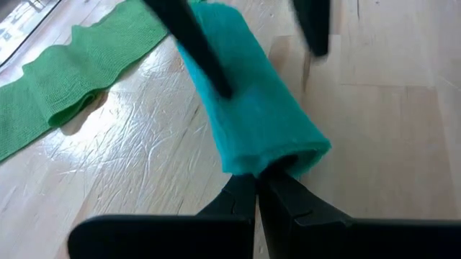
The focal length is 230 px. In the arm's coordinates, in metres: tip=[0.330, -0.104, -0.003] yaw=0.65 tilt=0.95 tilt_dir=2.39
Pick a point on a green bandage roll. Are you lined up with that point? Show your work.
Green bandage roll: pixel (256, 123)
Spot straight below the gripper: (253, 171)
Offset right in the image ≈ 0.007 m
Offset up in the image ≈ 0.009 m
Image right, in the arm's axes = (cos(yaw), sin(yaw)) = (cos(0.65), sin(0.65)) = (0.796, 0.605)
Image up, in the arm's axes = (-sin(yaw), cos(yaw)) = (-0.605, 0.796)
Move = offset right · image right + offset up · image up = 0.007 · (0.796, 0.605) + 0.009 · (-0.605, 0.796) = (0.000, 0.011) m
New position = tip + move = (0.330, -0.104) + (0.000, 0.011) = (0.330, -0.093) m
Length of the move = √(0.000² + 0.011²) = 0.011 m
Lined up (within 0.02 m)? 0.011 < 0.02, so yes
